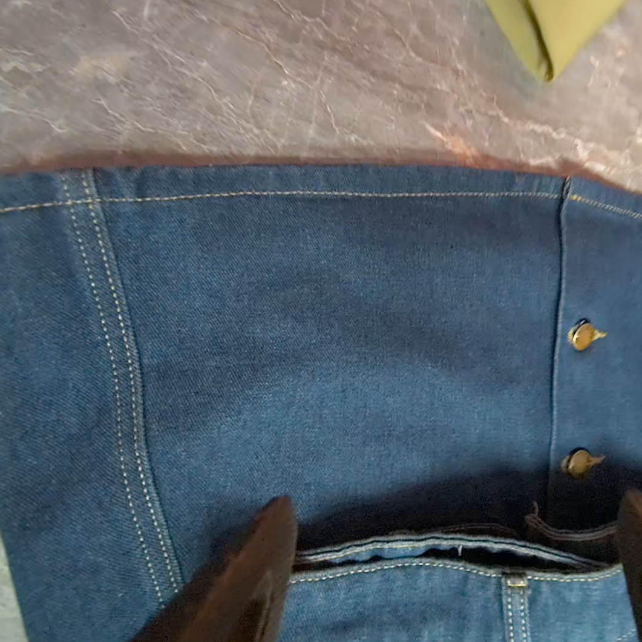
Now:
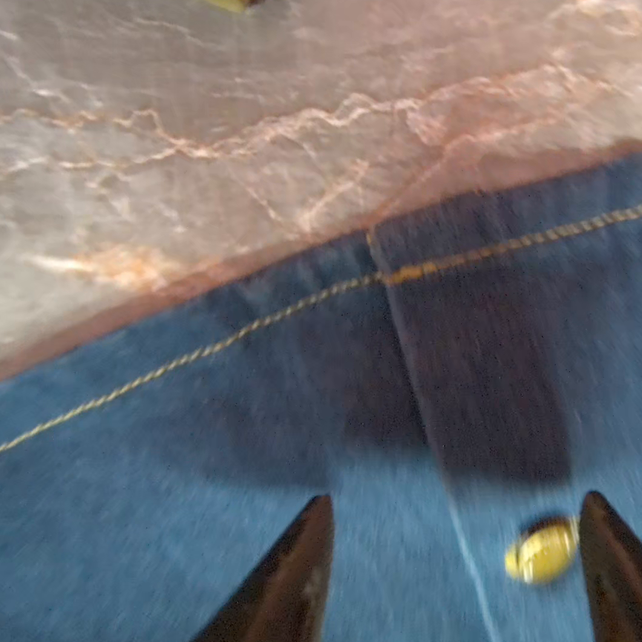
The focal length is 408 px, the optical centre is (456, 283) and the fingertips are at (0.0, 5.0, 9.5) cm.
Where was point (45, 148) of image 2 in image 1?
[450, 86]
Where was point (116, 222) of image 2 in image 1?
[464, 127]
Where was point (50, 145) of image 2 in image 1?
[452, 86]
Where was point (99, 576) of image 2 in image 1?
[398, 276]
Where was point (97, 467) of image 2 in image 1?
[421, 223]
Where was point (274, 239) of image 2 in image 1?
[519, 164]
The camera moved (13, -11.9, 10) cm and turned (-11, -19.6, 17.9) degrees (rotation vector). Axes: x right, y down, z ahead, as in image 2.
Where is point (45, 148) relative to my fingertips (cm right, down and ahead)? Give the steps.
Same point in image 1: (450, 86)
Lens distortion: small
Without the rotation = (450, 86) rotated by (11, 19.6, -17.9) degrees = (515, -39)
Disparity in x = 515 - 45 = 470 px
Pixels from centre = 515 - 456 = 59 px
Depth = (focal length * move right - pixels from centre * move ahead) / disparity = (408 * 13 - 59 * 10) / 470 = (5304 - 590) / 470 = 4714 / 470 = 10.0 cm
Right of the camera ~ -10.1 cm
Down from the camera ~ -3.1 cm
Offset = (right, down, depth) - fingertips = (-10.1, -3.1, 10.0) - (0.0, 5.0, 9.5) = (-10.1, -8.1, 0.5) cm
Would the fingertips close on that exact spot? no
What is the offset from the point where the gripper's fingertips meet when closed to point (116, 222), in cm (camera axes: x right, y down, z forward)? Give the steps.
Same point in image 1: (464, 127)
Lens distortion: small
Without the rotation = (464, 127) rotated by (11, 19.6, -17.9) degrees = (545, 1)
Disparity in x = 545 - 116 = 429 px
Pixels from centre = 545 - 456 = 89 px
Depth = (focal length * move right - pixels from centre * move ahead) / disparity = (408 * 13 - 89 * 10) / 429 = (5304 - 890) / 429 = 4414 / 429 = 10.3 cm
Right of the camera = (x - centre x) * depth / focal length = (116 - 456) * 10.3 / 408 = -8.6 cm
Down from the camera = (y - centre y) * depth / focal length = (222 - 283) * 10.3 / 408 = -1.5 cm
Offset = (right, down, depth) - fingertips = (-8.6, -1.5, 10.3) - (0.0, 5.0, 9.5) = (-8.6, -6.5, 0.8) cm
Would the fingertips close on that exact spot? no
